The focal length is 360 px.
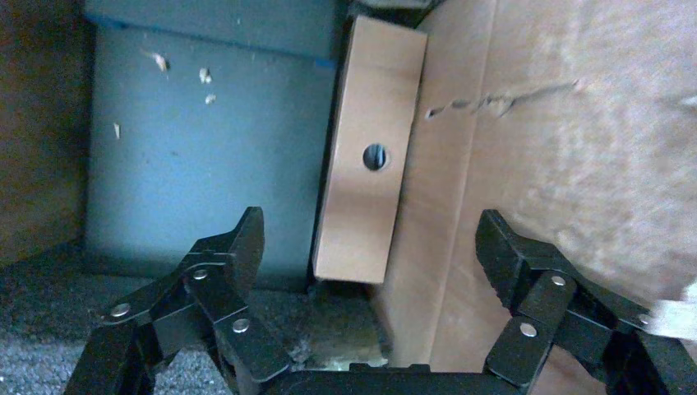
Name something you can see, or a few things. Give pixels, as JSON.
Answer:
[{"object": "grey panel", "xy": [206, 147]}]

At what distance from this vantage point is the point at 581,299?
101 millimetres

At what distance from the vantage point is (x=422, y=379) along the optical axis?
70mm

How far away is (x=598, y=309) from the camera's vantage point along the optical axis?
9.6cm

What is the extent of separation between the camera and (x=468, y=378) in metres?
0.07
